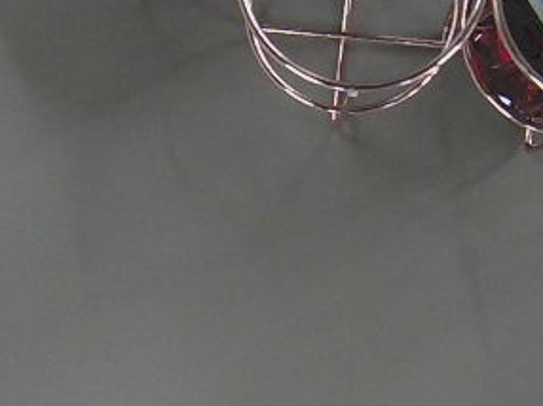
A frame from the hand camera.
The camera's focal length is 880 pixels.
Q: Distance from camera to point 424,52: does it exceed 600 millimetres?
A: No
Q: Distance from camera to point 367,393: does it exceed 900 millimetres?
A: No
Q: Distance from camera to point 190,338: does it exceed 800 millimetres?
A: No
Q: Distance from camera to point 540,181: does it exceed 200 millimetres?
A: Yes
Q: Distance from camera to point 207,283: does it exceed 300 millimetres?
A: Yes
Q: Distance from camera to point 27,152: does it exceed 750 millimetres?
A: No
